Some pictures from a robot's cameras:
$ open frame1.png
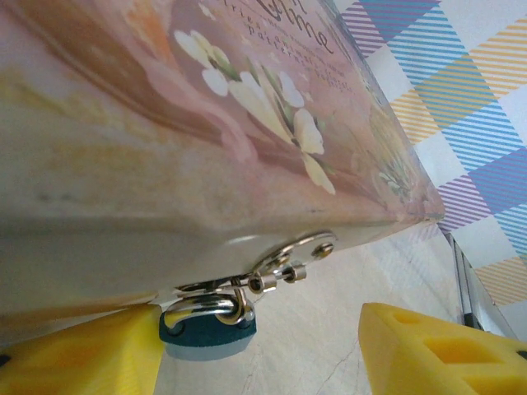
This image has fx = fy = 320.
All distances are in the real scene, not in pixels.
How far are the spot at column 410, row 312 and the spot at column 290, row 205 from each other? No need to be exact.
5 centimeters
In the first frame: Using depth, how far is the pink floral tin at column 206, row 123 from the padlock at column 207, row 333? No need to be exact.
5 centimeters
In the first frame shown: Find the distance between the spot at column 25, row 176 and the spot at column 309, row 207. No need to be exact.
5 centimeters
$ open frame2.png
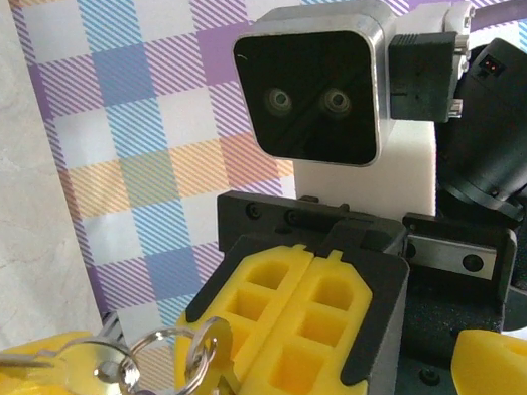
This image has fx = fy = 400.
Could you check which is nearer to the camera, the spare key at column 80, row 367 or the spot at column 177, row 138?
the spare key at column 80, row 367
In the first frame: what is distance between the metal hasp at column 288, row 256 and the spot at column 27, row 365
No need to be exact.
6 centimeters
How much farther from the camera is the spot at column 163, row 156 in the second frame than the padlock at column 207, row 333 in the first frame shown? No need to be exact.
60 centimeters
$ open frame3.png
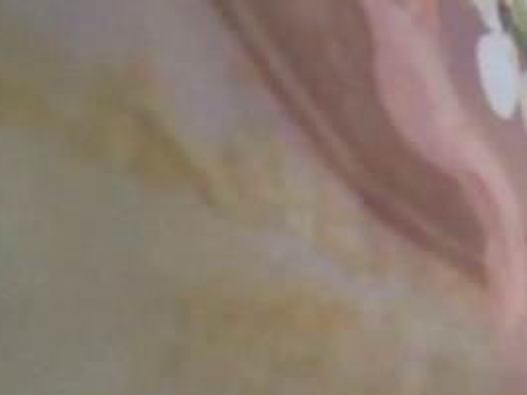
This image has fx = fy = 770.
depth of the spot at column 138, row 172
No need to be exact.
4 centimeters
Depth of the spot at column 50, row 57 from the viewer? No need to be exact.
4 centimeters
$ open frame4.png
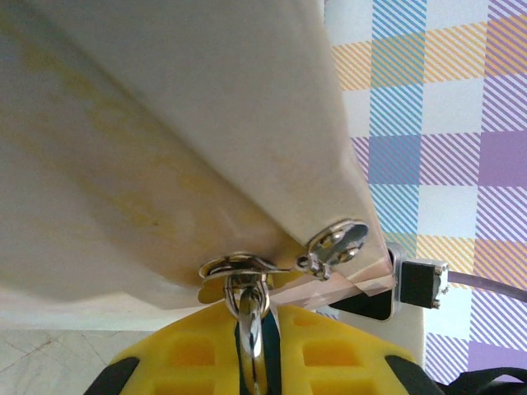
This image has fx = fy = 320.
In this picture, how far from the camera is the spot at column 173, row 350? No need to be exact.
7 centimeters
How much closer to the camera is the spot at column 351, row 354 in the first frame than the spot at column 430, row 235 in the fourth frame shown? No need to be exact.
37 centimeters
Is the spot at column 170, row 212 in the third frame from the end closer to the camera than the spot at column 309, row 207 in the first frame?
no
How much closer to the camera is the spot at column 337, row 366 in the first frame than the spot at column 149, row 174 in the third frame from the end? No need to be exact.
51 centimeters
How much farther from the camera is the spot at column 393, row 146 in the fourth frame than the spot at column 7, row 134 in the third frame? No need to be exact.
55 centimeters
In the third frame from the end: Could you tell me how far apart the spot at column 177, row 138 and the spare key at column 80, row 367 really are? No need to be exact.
62 centimeters
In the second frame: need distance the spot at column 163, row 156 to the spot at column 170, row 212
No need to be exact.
10 centimeters
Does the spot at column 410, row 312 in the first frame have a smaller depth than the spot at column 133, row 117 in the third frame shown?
no
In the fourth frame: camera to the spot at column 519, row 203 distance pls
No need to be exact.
51 centimeters
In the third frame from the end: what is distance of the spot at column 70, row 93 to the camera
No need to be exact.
66 centimeters
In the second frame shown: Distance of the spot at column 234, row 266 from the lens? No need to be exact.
11 centimeters
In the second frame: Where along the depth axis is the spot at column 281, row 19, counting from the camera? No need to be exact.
11 centimeters
